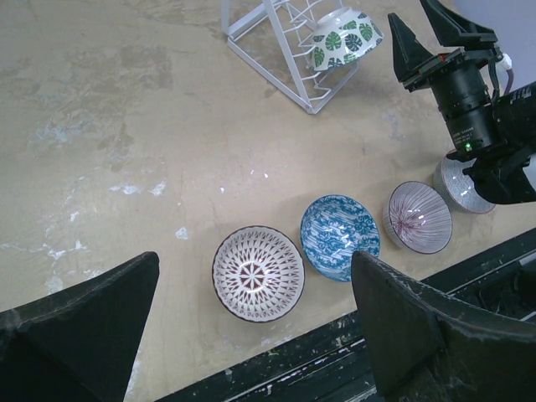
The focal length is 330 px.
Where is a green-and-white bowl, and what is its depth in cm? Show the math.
Position in the image: (345, 35)
Opposite edges: (311, 56), (370, 19)
Span in pixels = sqrt((370 - 311)**2 + (56 - 19)**2) = 70 px
Real span ~ 9.6 cm
Depth = focal length * real span / span in pixels = 330 * 9.6 / 70 = 45.3 cm
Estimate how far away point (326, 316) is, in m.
0.46
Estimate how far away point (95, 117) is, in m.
0.45
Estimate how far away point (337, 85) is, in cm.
59.0
